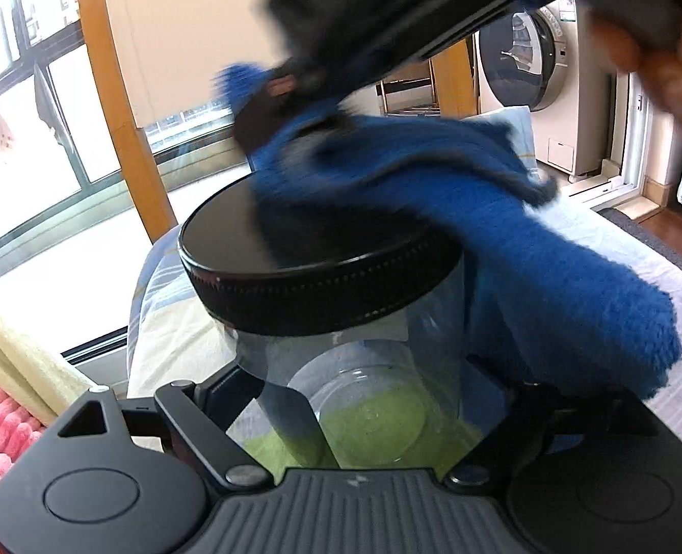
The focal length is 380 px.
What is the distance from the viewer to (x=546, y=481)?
0.052 meters

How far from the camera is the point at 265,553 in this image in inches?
1.69

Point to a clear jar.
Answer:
[410,330]

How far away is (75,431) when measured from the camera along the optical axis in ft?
0.241

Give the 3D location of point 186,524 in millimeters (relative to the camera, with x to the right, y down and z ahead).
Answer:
(-25, 38, 47)

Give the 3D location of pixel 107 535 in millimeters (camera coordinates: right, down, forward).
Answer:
(-37, 39, 40)

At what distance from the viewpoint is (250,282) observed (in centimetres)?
8.4

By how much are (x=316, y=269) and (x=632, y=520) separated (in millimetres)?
78

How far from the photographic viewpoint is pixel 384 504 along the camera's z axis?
54 mm

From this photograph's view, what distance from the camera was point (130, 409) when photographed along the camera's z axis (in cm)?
9.0

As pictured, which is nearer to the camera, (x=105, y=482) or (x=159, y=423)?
(x=105, y=482)

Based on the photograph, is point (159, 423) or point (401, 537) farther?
point (159, 423)

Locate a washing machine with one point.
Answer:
(527,65)

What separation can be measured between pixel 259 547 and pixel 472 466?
0.041m

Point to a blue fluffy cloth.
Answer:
[512, 228]

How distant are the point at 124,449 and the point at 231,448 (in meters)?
0.023

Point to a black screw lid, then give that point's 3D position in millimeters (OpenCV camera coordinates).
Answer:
(318, 269), at (-5, -2, 82)

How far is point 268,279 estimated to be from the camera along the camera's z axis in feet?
0.272

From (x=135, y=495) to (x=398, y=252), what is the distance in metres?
0.073

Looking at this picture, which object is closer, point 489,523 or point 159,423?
point 489,523

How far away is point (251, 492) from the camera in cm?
5.9
